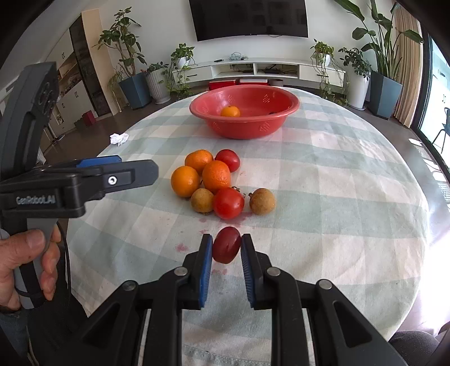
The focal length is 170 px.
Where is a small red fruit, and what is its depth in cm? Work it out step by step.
Location: (228, 201)
Edge pixels: (216, 214), (239, 192)
Size in the image = √((239 - 216)² + (214 - 192)²) = 32 px
True size ≈ 3.2 cm
Distance = focal length × true size / size in the image = 170 × 3.2 / 32 = 17.0 cm
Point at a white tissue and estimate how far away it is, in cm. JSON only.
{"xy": [116, 139], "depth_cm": 33.0}
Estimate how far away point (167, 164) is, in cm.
26.2
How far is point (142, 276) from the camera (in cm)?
14.8
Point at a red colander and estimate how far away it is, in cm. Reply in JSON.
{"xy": [264, 107], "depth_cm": 33.4}
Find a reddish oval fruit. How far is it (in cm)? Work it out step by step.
Location: (227, 241)
Edge pixels: (220, 262), (233, 227)
Size in the image = √((233 - 220)² + (262 - 227)²) = 37 px
True size ≈ 2.7 cm
Distance = focal length × true size / size in the image = 170 × 2.7 / 37 = 12.4 cm
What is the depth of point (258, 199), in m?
0.17
